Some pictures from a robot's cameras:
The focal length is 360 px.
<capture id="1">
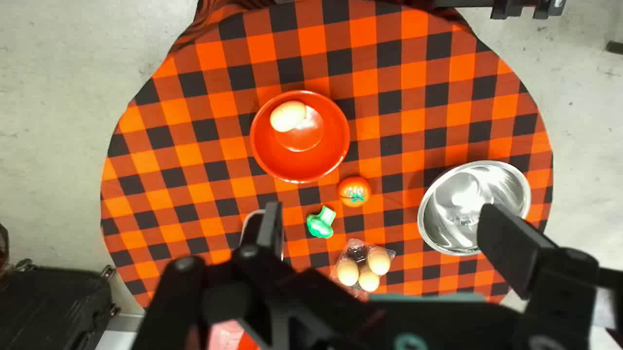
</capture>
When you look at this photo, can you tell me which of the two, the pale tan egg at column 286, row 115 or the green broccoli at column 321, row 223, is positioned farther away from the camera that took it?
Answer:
the green broccoli
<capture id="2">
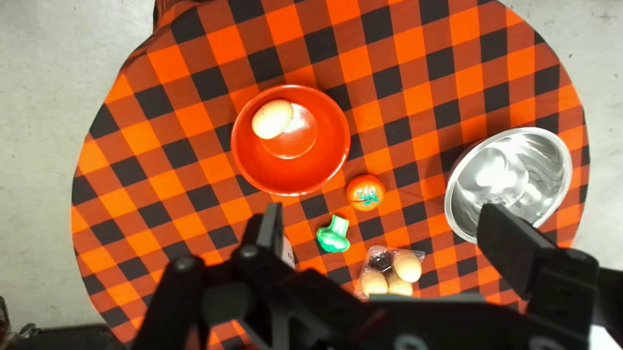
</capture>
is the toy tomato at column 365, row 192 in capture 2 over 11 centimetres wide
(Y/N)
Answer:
N
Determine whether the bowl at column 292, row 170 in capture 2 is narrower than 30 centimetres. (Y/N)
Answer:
Y
